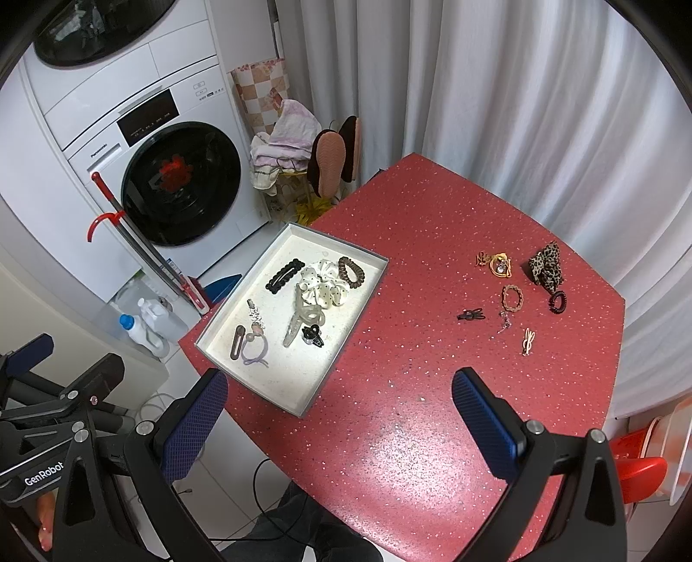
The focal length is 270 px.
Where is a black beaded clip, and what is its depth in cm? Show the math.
Location: (294, 266)
Endpoints: (269, 290), (299, 260)
Size in the image = √((299 - 269)² + (290 - 260)²) = 42 px
Real size ≈ 7.9 cm
Distance from the camera = focal length · real size / size in the image = 270 · 7.9 / 42 = 50.8 cm
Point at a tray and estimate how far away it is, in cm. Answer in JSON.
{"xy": [294, 377], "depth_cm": 39.0}
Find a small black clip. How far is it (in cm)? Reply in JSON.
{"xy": [469, 314], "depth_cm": 42.6}
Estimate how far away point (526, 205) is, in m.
0.57
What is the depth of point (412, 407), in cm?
36.2
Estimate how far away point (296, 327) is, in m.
0.42
